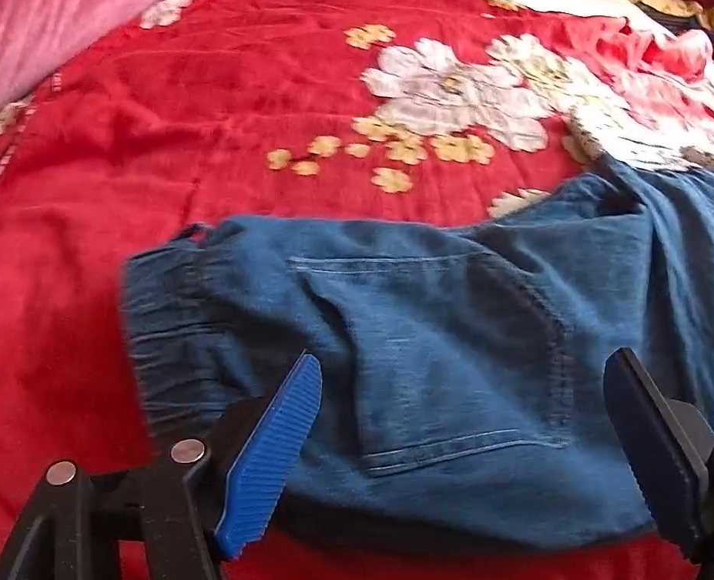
Please verify whether the lens is less than 20 inches from the point at (593, 408).
yep
Give me the depth of the point at (536, 526). Roughly is fine. Reply in plain English.
6 inches from the camera.
The red floral blanket at (213, 118) closer than 28 inches to the lens?
yep
So how far away from us is the point at (453, 86) in this picture? Roughly is fine. Reply in plain English.
15 inches, roughly.
Compute the depth of the point at (425, 528) in camera coordinates. Roughly is fine. Reply in plain English.
Somewhere near 6 inches.
Please report the distance between the lens and the point at (639, 51). Roughly is fine. Reply in plain English.
Roughly 19 inches.
Depth to the point at (464, 551), please. Roughly is fine. Reply in plain English.
I'd estimate 6 inches.
